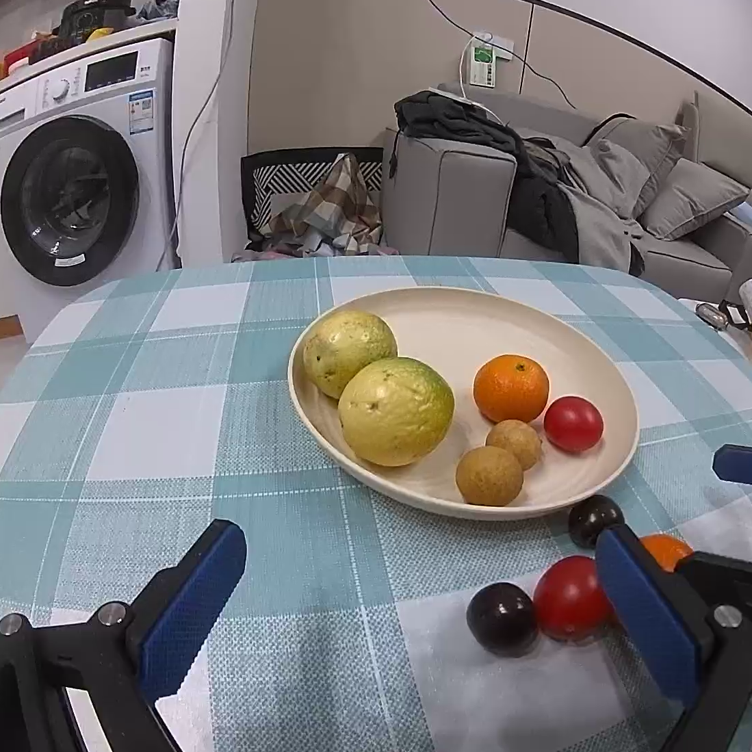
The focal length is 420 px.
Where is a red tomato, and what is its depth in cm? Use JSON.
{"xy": [573, 422], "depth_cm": 20.4}
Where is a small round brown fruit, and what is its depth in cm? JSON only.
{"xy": [490, 475], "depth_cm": 16.8}
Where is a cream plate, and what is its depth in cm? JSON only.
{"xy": [456, 330], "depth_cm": 29.4}
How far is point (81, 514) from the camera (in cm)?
14.9
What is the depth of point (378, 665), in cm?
12.8
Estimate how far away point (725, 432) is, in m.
0.253
